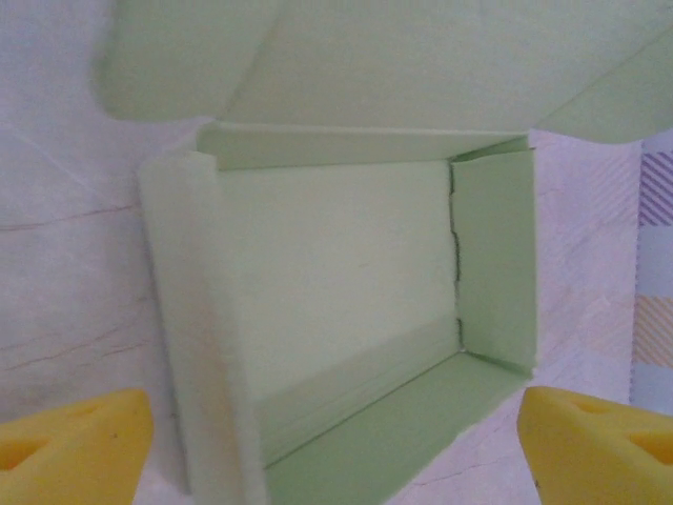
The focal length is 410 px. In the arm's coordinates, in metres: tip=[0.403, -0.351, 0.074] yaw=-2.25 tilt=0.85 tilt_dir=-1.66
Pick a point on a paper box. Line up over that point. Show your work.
Paper box: pixel (342, 226)
Spot straight below the gripper: (223, 363)
Error right in the picture ≈ 0.049 m
Error up in the picture ≈ 0.044 m
Picture right, in the arm's axes = (cos(yaw), sin(yaw)) = (cos(-2.25), sin(-2.25)) = (-0.628, -0.778)
Picture up, in the arm's axes = (-sin(yaw), cos(yaw)) = (0.778, -0.628)
Move = error right × picture right + error up × picture up = 0.049 × (-0.628, -0.778) + 0.044 × (0.778, -0.628) = (0.003, -0.066) m
New position = tip + move = (0.403, -0.351) + (0.003, -0.066) = (0.406, -0.417) m
Length of the move = √(0.003² + (-0.066)²) = 0.066 m
Lined up already (within 0.02 m)? 0.066 ≥ 0.02, so no
